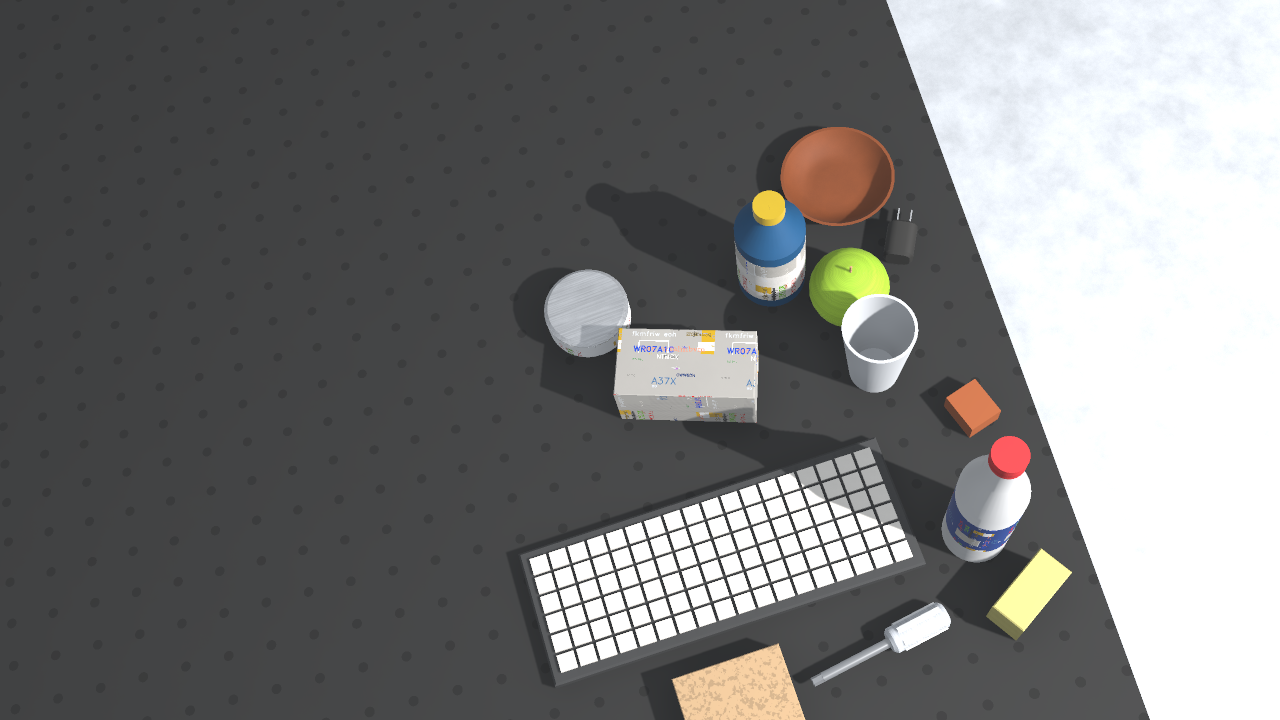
What's the depth of the bowl near (837, 176) in this frame?

1.41 metres

How far does the camera sit from the block near (1028, 594)?

1.19 metres

the depth at point (585, 288)?

1.36 metres

